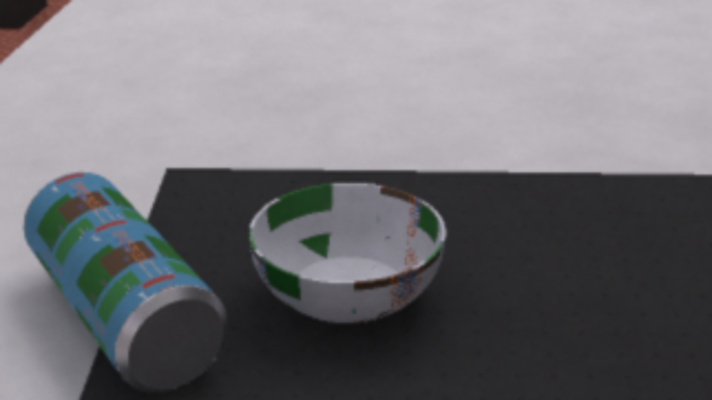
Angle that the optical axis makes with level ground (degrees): 29 deg
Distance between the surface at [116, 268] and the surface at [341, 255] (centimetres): 13.6 centimeters
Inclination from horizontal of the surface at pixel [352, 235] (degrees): 49 deg
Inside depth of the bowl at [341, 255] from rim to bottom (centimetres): 3.4 centimeters
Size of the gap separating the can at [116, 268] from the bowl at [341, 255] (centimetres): 2.9 centimeters
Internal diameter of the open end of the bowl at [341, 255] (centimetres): 9.3 centimeters
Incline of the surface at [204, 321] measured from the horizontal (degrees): 90 deg
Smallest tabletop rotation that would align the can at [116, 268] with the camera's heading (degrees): 32 deg
